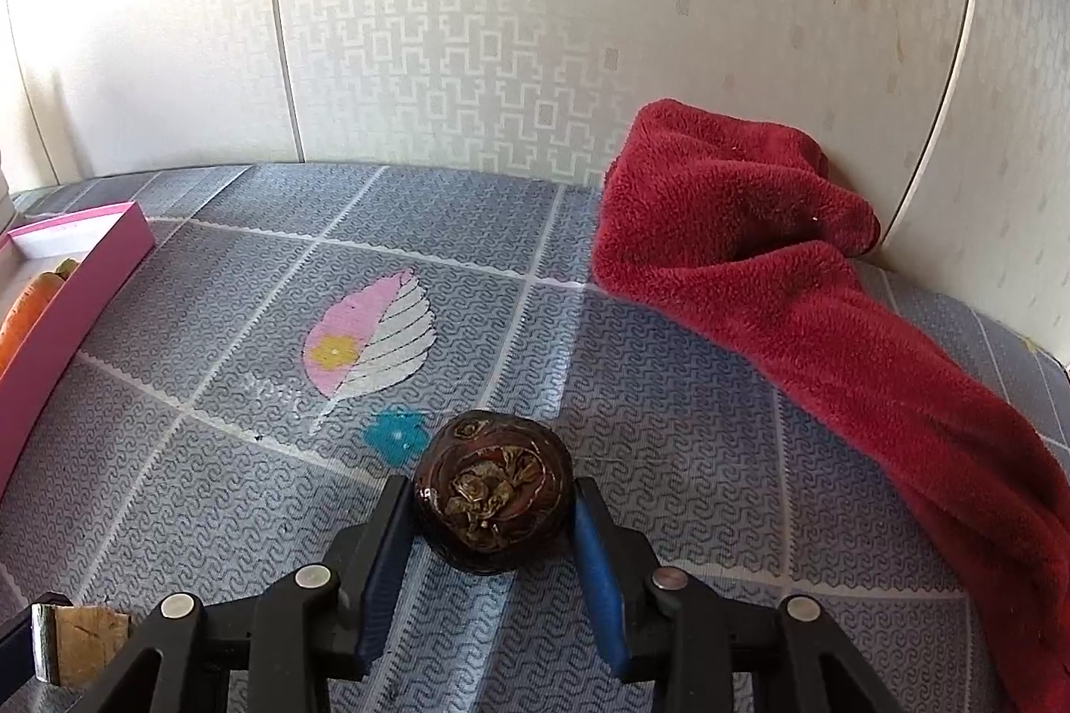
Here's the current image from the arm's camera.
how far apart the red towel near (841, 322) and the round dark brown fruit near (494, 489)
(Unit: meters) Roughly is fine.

0.12

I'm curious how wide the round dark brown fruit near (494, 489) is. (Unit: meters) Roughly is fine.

0.04

